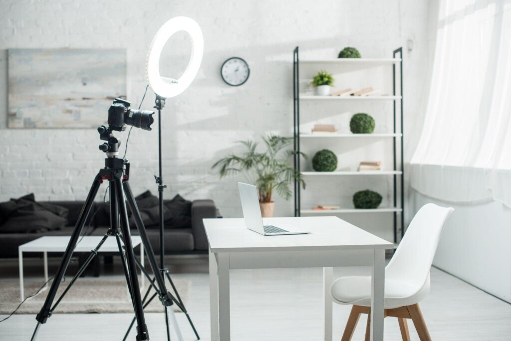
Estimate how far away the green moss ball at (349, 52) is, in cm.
492.2
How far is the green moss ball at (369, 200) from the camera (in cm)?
496.9
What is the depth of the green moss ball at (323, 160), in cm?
493.4
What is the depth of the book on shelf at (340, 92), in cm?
490.2
